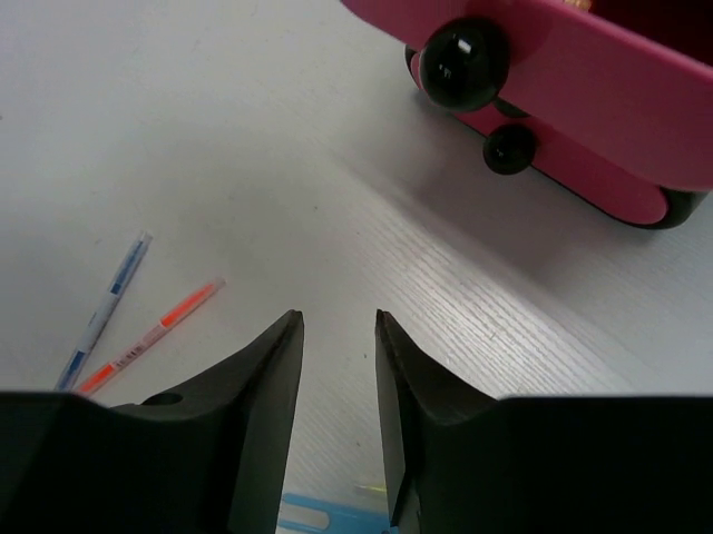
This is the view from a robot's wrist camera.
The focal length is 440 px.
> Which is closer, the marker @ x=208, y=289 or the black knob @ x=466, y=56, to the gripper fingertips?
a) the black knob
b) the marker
a) the black knob
